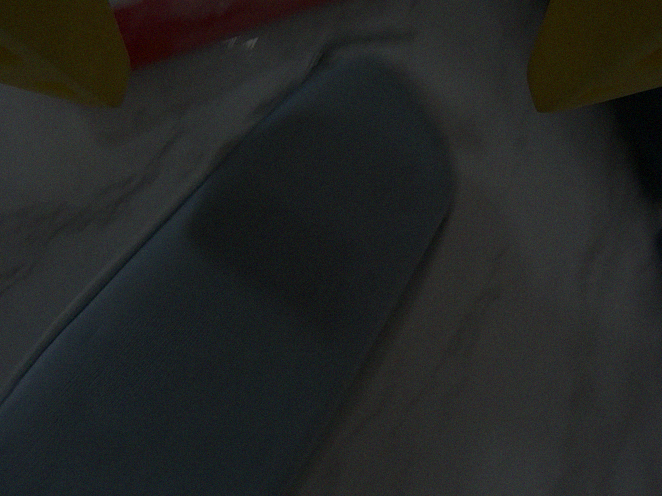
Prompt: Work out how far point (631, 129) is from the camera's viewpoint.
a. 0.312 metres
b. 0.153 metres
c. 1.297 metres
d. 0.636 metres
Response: a

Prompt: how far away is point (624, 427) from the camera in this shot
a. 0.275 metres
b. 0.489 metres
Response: a

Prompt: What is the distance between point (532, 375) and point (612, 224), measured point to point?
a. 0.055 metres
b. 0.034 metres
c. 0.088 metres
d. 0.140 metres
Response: d

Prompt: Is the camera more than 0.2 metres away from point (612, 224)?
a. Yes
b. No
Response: a

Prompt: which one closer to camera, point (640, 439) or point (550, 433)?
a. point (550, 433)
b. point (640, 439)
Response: a

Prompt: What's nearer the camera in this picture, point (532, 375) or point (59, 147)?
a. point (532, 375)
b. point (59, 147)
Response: b

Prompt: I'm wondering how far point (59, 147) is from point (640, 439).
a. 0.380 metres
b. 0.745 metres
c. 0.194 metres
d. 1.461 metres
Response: a

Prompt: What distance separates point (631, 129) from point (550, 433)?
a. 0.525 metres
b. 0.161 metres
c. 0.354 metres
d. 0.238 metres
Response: d

